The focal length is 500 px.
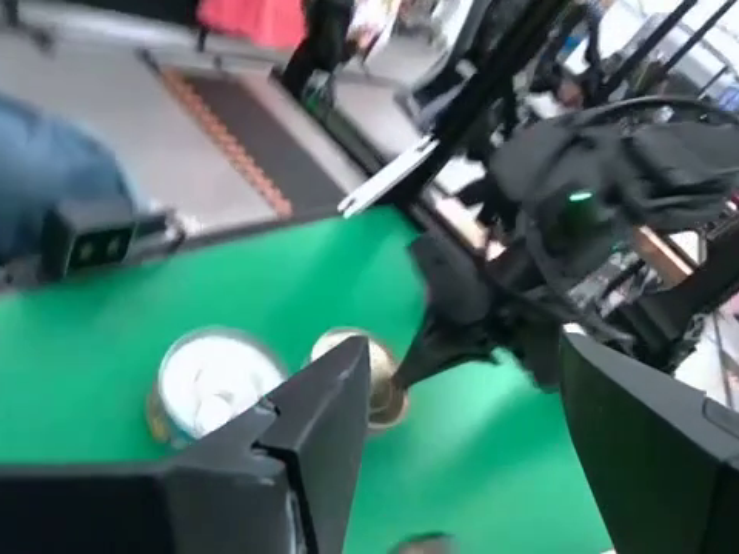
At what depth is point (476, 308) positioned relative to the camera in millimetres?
306

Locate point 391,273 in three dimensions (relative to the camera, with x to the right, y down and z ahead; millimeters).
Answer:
(26, -4, 581)

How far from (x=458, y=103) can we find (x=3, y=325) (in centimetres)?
55.9

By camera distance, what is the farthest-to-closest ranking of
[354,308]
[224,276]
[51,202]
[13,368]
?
[354,308] → [224,276] → [51,202] → [13,368]

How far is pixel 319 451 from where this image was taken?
7.3 cm

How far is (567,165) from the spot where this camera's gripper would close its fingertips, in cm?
22.9

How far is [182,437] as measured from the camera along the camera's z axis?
0.296 meters

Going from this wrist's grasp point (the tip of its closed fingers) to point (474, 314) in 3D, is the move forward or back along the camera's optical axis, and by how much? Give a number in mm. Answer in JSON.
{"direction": "forward", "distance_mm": 199}

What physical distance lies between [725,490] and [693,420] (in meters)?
0.012

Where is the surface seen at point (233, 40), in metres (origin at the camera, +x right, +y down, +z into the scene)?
(-0.623, -1.087, 2.361)

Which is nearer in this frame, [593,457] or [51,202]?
[593,457]

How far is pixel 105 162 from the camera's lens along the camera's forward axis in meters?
0.439

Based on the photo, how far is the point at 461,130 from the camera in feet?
2.176

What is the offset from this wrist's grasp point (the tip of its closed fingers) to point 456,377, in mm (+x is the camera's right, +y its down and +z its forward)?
(72, 85, 407)

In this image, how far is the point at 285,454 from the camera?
0.203 ft

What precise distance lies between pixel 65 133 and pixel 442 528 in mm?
438

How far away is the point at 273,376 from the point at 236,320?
73mm

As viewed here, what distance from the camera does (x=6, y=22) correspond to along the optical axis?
1687mm

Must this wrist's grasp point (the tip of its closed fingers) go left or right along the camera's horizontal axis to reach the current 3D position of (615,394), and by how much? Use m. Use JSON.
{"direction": "right", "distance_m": 0.021}

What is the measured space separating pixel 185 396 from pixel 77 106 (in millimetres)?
1633

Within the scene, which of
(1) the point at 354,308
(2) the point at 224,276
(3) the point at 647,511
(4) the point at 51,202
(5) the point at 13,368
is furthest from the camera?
(1) the point at 354,308

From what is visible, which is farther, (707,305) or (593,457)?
(707,305)

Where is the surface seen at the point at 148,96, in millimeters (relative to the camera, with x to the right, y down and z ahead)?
(-788, -648, 1857)

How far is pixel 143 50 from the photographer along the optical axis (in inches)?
81.60

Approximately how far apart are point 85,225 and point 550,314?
0.986ft

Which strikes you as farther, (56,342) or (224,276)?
(224,276)

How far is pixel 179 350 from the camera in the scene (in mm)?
330
